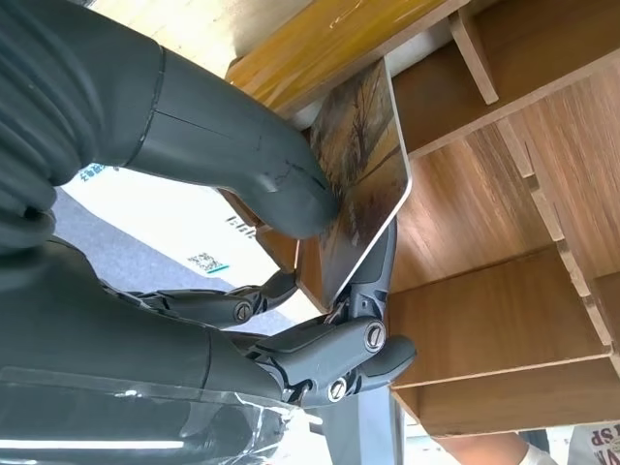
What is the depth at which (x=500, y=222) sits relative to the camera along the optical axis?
8.23 inches

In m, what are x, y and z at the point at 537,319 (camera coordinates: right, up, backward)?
(0.115, -0.044, -0.201)

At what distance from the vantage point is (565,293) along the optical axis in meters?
0.20

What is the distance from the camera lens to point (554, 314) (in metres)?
0.20

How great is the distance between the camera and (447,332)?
23.0 centimetres

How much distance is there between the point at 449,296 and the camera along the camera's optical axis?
241mm

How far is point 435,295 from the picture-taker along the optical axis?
247mm

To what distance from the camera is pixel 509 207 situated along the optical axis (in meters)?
0.20

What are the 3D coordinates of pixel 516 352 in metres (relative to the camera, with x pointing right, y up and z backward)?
(0.103, -0.060, -0.199)

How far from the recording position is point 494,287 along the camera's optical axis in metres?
0.23

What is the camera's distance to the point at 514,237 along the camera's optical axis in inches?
8.40
